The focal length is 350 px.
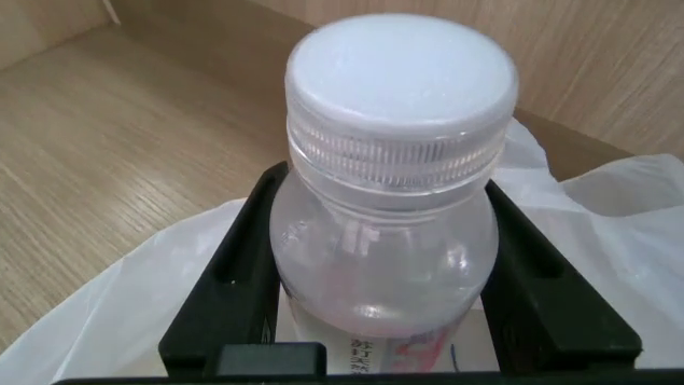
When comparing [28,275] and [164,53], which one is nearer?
[28,275]

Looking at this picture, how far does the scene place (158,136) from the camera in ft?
1.00

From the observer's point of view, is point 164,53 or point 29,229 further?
point 164,53

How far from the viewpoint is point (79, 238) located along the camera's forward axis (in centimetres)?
24.7

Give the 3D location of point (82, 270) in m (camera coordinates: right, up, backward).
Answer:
(-0.173, -0.052, -0.234)

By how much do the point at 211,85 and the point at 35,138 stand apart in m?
0.15

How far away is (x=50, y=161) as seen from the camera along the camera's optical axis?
0.935ft

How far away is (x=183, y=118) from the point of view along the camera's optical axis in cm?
32.1

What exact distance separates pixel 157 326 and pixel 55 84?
0.32m

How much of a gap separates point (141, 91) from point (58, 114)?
0.07 meters

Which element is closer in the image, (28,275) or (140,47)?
(28,275)

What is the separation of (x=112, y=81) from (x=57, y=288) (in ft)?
0.70

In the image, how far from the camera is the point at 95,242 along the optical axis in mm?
246

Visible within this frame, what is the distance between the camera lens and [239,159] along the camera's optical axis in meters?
0.29

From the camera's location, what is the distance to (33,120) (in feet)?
1.02

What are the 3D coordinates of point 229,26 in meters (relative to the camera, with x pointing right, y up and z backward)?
(-0.131, 0.194, -0.409)

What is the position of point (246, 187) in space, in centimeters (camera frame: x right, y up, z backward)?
(-7.6, 0.5, -27.9)

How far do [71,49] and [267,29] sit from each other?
20.9 cm

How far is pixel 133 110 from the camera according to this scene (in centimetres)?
32.3

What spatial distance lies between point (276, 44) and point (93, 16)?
21.8cm

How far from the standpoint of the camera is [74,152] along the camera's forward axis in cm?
29.1
